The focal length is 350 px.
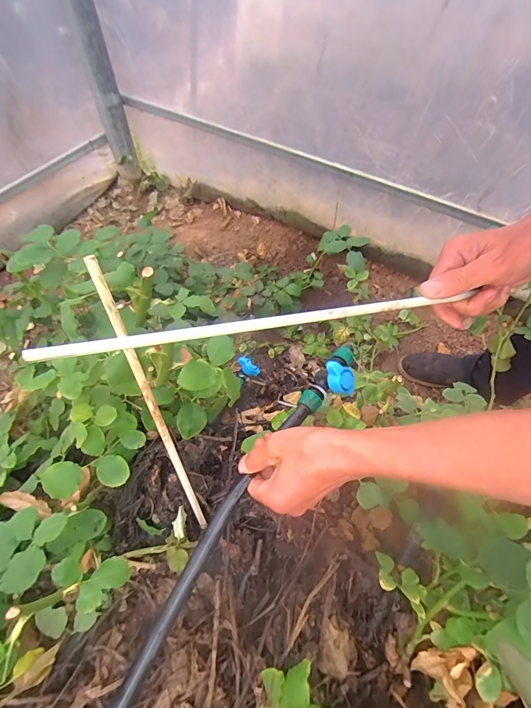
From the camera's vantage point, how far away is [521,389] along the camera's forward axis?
0.643m

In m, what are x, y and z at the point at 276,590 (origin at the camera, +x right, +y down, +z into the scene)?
(0.013, 0.280, 0.413)

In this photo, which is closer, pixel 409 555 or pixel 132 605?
pixel 132 605

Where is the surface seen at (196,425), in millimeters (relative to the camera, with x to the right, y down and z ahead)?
(-85, 88, 430)

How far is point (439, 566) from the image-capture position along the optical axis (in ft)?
1.360

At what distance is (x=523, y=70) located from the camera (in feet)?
4.880

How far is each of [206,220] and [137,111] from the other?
34.8 cm

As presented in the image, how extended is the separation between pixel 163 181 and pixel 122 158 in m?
0.133

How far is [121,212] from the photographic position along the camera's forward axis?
110.5cm

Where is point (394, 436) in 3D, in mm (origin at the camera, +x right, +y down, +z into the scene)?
(105, 67, 284)

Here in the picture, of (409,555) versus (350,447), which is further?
(409,555)

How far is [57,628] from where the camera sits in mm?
376

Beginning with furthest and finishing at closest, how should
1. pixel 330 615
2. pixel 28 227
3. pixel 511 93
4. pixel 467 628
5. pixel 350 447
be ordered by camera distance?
pixel 511 93 → pixel 28 227 → pixel 330 615 → pixel 467 628 → pixel 350 447

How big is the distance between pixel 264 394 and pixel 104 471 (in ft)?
1.207

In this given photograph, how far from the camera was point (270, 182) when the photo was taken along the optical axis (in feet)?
3.359

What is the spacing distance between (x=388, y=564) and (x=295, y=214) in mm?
931

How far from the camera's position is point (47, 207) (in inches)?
39.92

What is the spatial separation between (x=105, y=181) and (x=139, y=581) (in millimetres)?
1154

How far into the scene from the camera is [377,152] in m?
1.686

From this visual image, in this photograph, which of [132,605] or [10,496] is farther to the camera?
[10,496]

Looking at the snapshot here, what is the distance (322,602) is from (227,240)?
3.254ft

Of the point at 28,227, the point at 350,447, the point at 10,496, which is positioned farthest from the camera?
the point at 28,227

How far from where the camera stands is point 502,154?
59.92 inches
